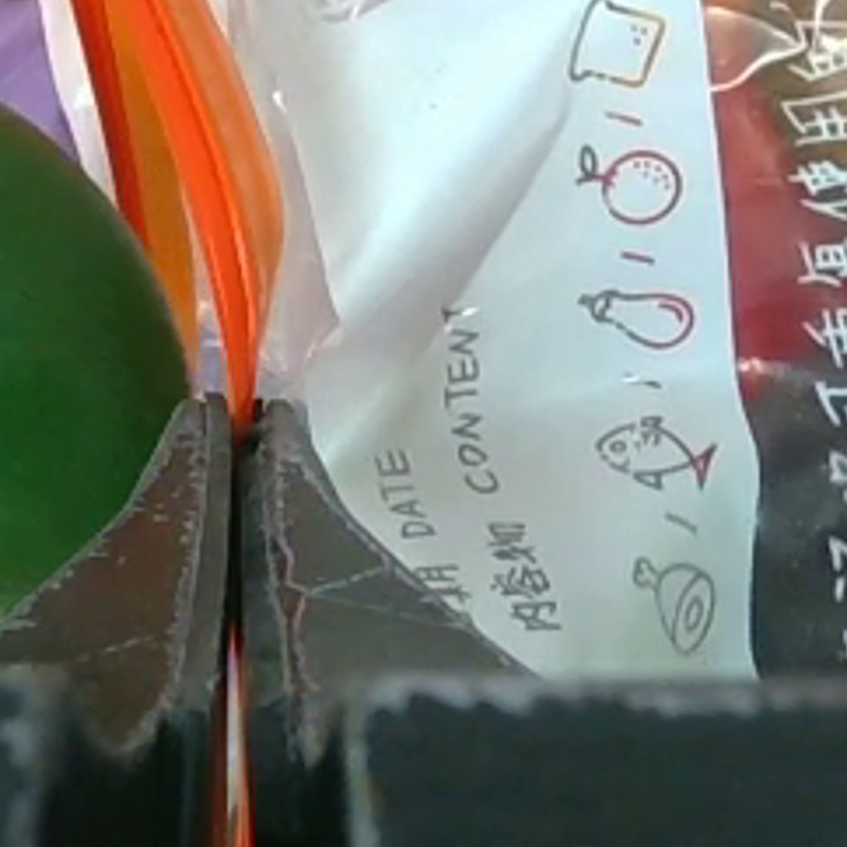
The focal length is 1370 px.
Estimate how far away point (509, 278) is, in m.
0.157
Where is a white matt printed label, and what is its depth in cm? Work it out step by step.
Position in the image: (533, 225)
Endpoints: (328, 282), (727, 234)
Size in the image = √((727 − 328)² + (282 − 234)²) = 402 px
True size ≈ 4.5 cm
Distance from the camera = focal length × true size ÷ size in the image = 1370 × 4.5 ÷ 402 = 15.3 cm
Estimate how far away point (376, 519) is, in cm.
15.6
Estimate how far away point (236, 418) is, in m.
0.137
